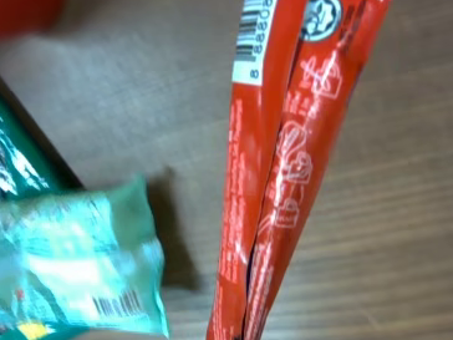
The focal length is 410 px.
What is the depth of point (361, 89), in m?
0.162
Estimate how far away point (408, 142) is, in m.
0.162
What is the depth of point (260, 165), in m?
0.071
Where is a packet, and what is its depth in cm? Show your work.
Location: (56, 254)
Edge pixels: (43, 196), (66, 324)
Span in the image = sqrt((66 - 43)^2 + (324 - 196)^2) = 130 px
Actual span: about 6.9 cm
Distance from the camera = focal length * actual span / span in the image = 410 * 6.9 / 130 = 21.8 cm
